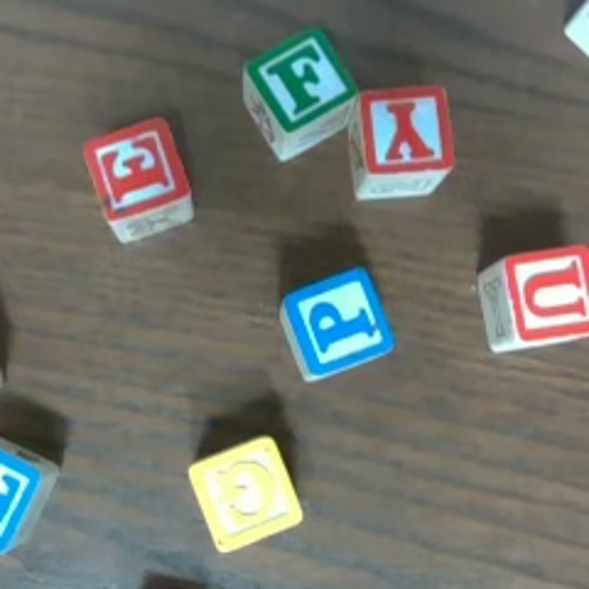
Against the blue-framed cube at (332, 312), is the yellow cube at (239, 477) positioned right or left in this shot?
Left
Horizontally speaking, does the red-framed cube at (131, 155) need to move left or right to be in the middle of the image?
Right
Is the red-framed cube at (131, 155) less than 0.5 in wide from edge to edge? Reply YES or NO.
NO
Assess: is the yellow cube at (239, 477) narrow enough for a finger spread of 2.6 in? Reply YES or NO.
YES
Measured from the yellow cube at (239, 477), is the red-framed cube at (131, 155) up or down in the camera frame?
Up
